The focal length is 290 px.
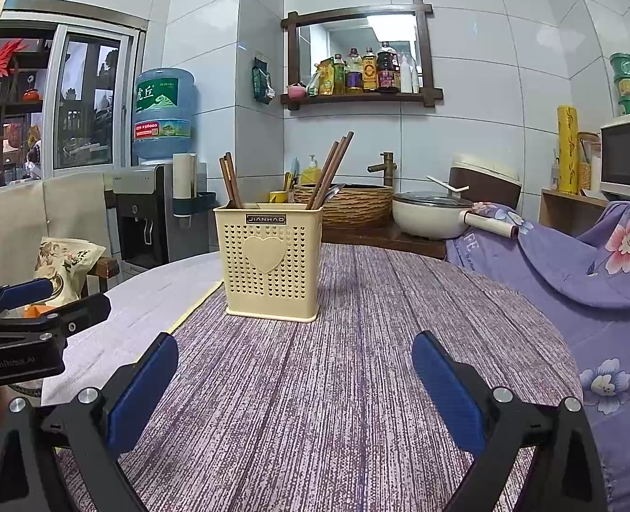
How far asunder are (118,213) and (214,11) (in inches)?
40.32

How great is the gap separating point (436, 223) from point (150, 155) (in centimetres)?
106.9

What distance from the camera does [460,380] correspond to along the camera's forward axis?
0.077m

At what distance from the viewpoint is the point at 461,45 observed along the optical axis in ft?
3.105

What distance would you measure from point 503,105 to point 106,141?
1790mm

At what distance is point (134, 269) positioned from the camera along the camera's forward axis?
107.0 centimetres

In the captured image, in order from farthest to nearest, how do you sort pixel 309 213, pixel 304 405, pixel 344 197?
1. pixel 344 197
2. pixel 309 213
3. pixel 304 405

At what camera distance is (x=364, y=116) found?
122.5 centimetres

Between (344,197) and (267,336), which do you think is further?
(344,197)

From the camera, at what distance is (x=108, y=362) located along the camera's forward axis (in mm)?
263

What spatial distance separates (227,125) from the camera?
1055mm

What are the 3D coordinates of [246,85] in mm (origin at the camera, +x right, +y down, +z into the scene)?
(-278, -715, 1052)

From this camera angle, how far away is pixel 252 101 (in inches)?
43.91

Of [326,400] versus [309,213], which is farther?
[309,213]

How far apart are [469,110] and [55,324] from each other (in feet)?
4.633

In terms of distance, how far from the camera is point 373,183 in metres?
1.297

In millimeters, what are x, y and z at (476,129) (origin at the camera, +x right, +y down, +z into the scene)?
(717, -544, 1051)

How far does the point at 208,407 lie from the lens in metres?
0.230

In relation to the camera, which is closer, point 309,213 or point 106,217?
point 309,213

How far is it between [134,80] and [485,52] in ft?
5.370

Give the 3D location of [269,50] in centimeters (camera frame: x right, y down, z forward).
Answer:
(-20.2, -99.2, 114.6)

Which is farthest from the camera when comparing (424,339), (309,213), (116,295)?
(116,295)

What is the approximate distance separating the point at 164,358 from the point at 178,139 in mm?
1148
